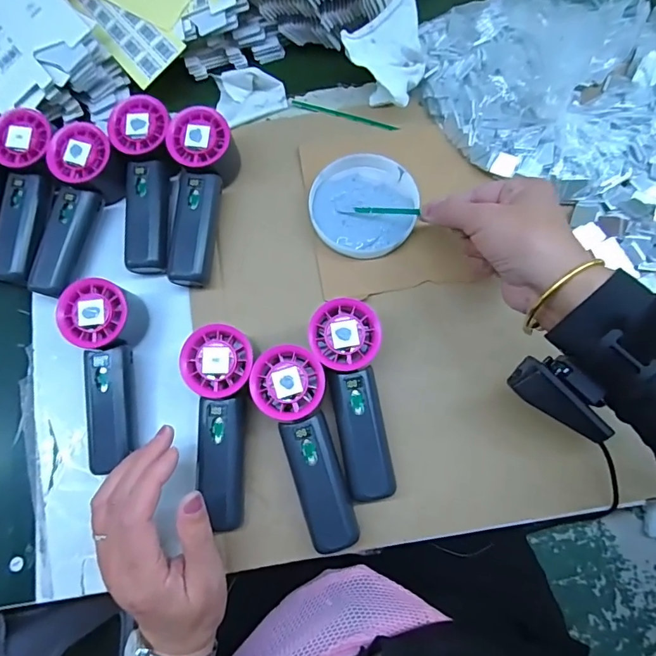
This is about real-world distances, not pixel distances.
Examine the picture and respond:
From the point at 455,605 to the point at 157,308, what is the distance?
37.8 cm

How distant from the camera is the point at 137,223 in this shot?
406mm

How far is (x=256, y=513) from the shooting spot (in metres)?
0.364

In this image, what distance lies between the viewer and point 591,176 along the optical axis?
407mm

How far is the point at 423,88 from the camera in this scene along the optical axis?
1.508 feet

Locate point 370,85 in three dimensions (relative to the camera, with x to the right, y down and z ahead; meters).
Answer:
(0.044, -0.256, 0.470)

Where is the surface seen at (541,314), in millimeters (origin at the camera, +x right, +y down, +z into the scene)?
(148, -9, 309)

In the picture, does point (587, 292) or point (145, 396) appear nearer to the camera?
point (587, 292)

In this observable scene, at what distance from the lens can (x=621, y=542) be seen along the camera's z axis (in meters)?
1.009

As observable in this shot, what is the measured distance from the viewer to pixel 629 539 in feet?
3.308

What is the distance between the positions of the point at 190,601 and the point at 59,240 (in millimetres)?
319

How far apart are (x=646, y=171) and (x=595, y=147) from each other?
0.066m

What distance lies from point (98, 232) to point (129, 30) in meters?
0.222

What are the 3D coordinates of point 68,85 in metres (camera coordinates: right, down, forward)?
(-0.259, -0.242, 0.445)

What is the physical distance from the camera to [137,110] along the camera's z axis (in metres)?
0.411

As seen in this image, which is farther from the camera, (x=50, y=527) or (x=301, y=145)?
(x=301, y=145)

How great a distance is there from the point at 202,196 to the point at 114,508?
0.262 meters

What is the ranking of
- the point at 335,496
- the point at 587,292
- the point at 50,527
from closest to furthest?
the point at 587,292 < the point at 335,496 < the point at 50,527

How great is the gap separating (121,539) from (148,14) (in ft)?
1.614

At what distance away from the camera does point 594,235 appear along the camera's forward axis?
1.352ft

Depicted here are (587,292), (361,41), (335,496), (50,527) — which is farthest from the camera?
(361,41)

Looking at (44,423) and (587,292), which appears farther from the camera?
(44,423)

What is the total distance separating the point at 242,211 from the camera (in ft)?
1.420
